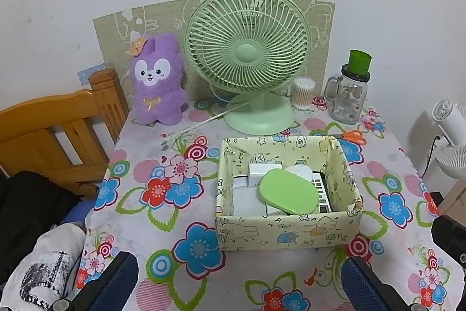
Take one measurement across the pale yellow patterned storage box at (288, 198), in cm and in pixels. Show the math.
Actual span ≈ 17.5 cm
Edge pixels: (286, 136), (290, 248)
Span in pixels = √((290 - 286)² + (248 - 136)²) = 112 px
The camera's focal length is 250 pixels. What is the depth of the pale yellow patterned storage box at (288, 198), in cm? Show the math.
Depth = focal length · actual span / span in pixels = 250 · 17.5 / 112 = 39.1 cm
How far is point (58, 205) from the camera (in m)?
0.722
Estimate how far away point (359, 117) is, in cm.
59.2
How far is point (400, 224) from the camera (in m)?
0.382
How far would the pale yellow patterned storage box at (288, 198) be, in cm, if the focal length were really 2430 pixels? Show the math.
Depth = focal length · actual span / span in pixels = 2430 · 17.5 / 112 = 379.7 cm
